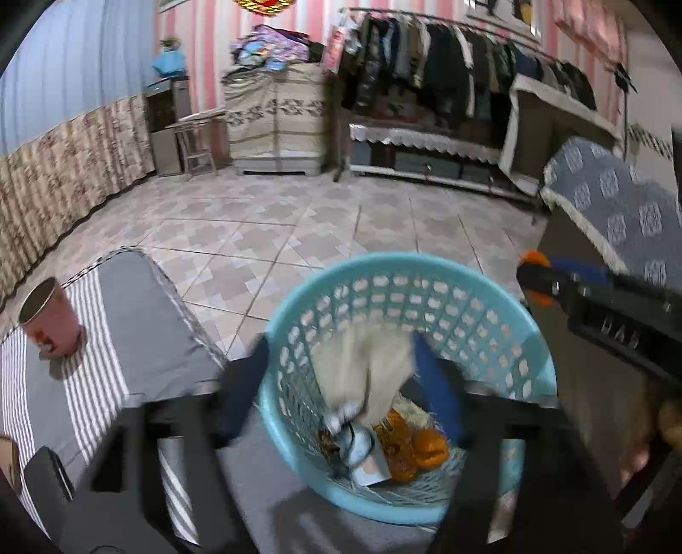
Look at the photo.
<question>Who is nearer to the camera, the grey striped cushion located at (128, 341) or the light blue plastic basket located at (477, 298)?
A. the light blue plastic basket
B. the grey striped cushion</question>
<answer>B. the grey striped cushion</answer>
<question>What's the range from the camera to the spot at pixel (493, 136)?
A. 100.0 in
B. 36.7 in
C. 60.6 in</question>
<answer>C. 60.6 in</answer>
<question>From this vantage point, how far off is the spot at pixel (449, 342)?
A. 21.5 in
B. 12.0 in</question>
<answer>B. 12.0 in</answer>
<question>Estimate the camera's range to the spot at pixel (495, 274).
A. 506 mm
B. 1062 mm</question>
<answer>B. 1062 mm</answer>
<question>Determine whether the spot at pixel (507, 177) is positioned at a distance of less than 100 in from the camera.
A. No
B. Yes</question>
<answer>B. Yes</answer>
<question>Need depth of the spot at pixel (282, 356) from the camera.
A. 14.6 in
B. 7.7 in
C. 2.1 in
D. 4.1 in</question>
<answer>B. 7.7 in</answer>
